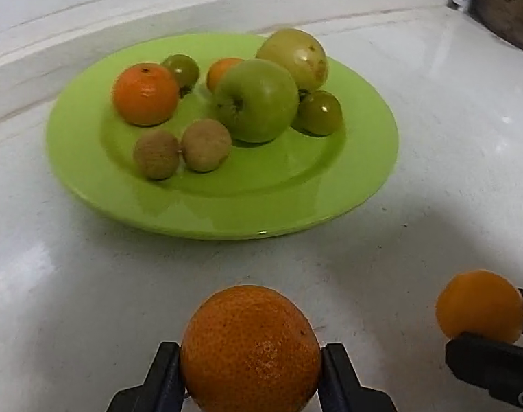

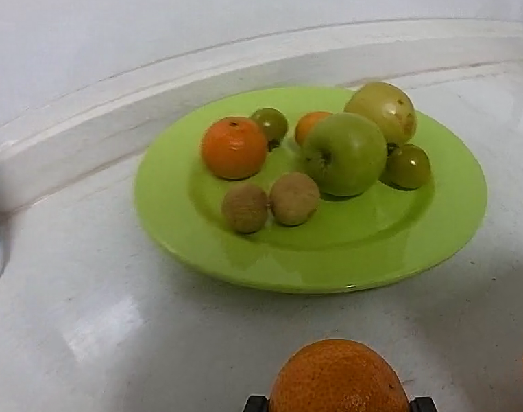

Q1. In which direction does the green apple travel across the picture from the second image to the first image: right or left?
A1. left

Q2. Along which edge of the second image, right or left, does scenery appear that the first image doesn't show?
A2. left

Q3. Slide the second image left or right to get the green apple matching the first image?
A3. left

